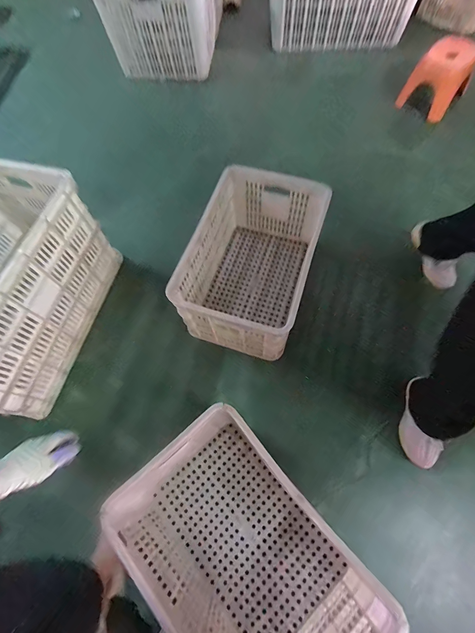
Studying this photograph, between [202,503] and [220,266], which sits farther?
[220,266]

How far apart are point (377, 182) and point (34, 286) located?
1522 millimetres

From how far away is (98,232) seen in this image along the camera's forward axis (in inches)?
42.20

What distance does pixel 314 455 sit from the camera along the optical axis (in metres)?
1.008

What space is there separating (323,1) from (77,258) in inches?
76.04

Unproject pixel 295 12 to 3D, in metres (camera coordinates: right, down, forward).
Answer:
(0.324, -1.708, 1.691)

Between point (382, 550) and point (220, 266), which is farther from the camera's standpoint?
point (220, 266)

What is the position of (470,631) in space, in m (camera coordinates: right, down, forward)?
(0.655, 0.886, 0.846)

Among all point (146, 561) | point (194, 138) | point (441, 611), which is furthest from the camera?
point (194, 138)

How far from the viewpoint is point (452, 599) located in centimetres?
82.6

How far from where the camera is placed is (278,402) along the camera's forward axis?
43.38 inches

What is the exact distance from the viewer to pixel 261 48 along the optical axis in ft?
6.106

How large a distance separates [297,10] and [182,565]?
2562mm

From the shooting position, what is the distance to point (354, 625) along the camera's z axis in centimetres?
64.2

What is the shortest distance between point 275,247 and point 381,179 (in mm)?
715

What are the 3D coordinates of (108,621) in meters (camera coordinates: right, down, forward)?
(-0.260, 0.615, 0.607)

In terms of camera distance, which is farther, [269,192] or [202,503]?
[269,192]

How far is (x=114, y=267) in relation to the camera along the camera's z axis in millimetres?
1198

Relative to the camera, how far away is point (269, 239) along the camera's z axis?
1248mm

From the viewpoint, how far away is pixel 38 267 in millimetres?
867

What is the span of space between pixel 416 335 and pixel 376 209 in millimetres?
716

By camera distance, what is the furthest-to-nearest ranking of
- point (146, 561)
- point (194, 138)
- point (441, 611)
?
point (194, 138)
point (441, 611)
point (146, 561)

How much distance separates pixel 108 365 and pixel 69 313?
0.236m
